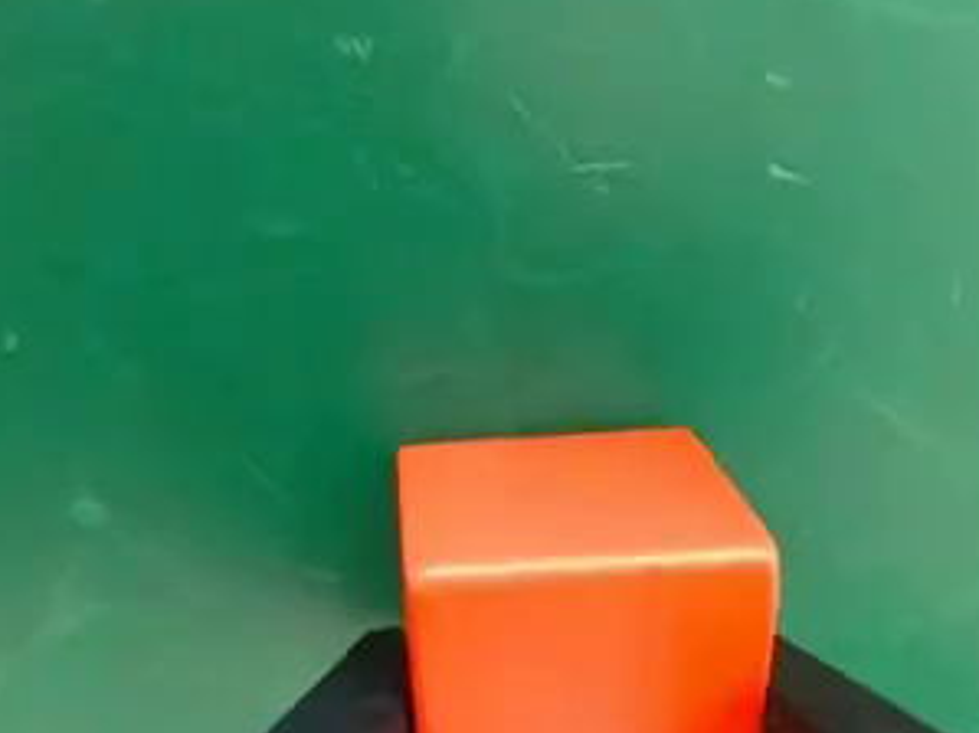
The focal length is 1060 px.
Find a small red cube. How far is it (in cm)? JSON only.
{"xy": [584, 636], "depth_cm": 8.9}
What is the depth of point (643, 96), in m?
0.102
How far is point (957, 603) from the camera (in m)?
0.130
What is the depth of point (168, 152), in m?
0.098
